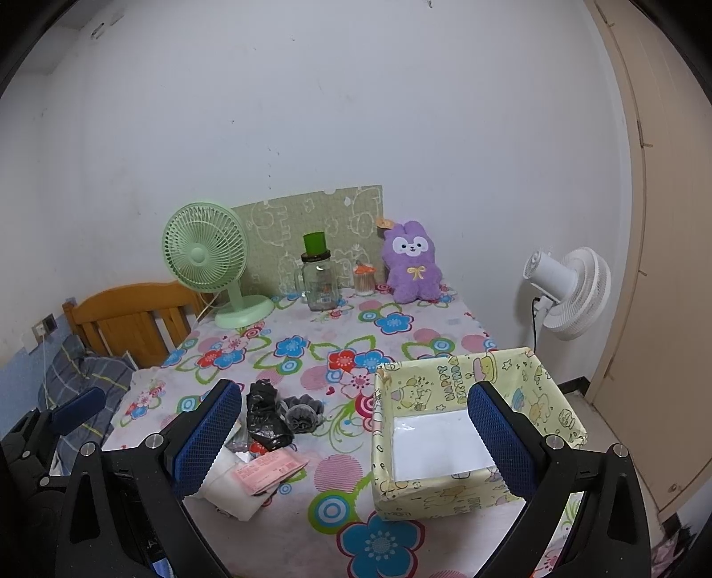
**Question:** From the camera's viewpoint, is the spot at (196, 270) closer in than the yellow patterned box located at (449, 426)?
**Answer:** No

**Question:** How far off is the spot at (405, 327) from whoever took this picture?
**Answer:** 55.9 cm

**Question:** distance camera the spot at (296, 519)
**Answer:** 22.2 cm

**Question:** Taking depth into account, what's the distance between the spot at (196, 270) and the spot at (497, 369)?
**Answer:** 59.5 cm

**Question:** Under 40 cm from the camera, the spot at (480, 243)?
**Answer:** No

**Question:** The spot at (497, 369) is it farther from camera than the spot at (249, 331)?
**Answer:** No

